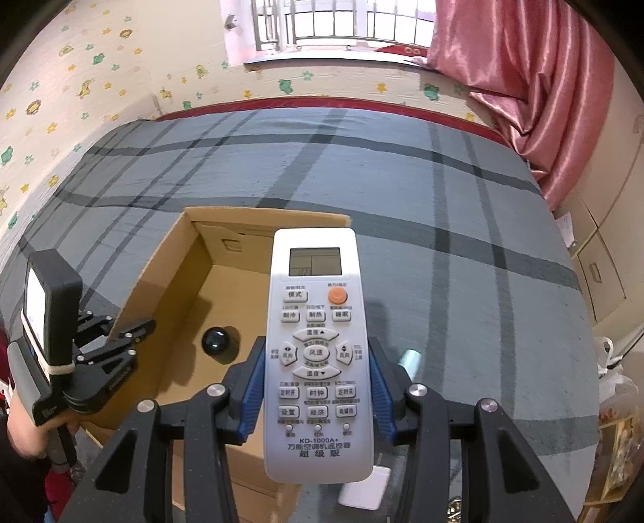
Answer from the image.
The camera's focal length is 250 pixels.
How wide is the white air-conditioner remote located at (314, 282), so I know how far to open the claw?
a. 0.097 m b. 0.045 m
b.
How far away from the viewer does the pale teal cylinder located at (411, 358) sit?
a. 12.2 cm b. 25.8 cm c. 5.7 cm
b.
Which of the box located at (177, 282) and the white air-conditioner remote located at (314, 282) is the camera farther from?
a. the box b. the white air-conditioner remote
a.
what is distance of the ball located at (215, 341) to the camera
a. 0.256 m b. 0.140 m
a.
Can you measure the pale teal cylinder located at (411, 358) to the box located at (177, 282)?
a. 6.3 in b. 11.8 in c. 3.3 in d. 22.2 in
b.
